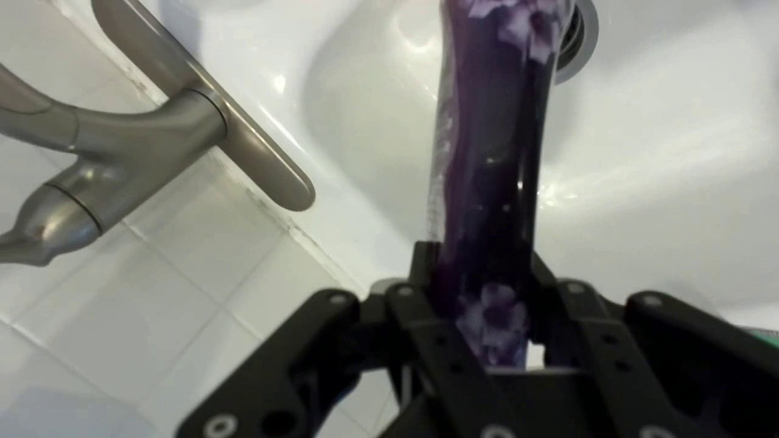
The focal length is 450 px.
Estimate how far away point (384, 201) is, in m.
0.423
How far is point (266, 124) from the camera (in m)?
0.422
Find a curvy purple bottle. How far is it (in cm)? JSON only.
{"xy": [501, 32], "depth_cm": 13.0}
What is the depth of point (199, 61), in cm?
41.3
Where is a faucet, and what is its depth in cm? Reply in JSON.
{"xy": [134, 149], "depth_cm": 34.5}
